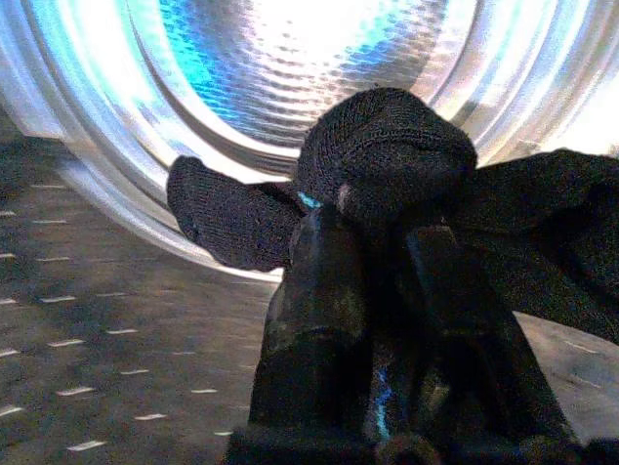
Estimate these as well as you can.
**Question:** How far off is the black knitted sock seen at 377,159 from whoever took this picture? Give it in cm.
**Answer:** It's 7.4 centimetres away.

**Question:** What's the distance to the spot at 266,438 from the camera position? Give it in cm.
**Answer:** Maybe 5.6 centimetres.

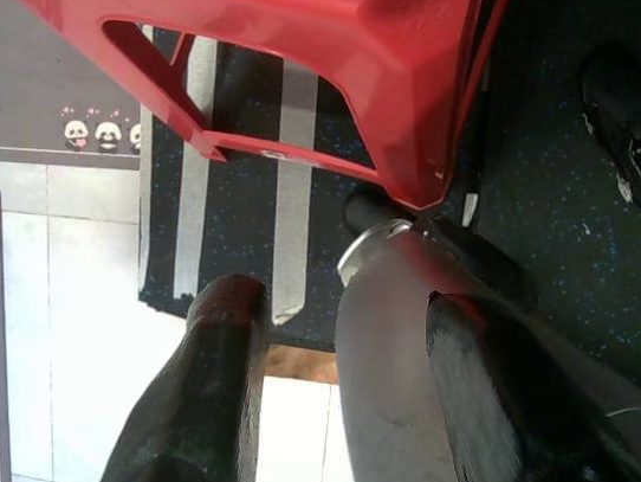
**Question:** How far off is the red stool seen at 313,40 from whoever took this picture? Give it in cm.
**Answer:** It's 21.1 centimetres away.

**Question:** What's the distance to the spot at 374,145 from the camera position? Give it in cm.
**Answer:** Maybe 34.9 centimetres.

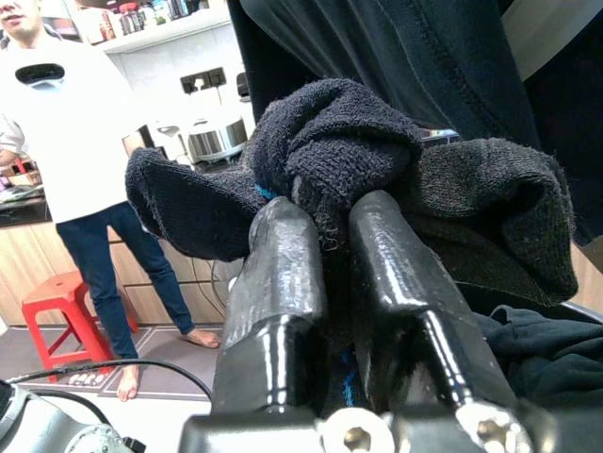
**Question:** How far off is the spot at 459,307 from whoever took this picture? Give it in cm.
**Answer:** It's 6.5 centimetres away.

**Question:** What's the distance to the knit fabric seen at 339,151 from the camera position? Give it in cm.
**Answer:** Maybe 8.7 centimetres.

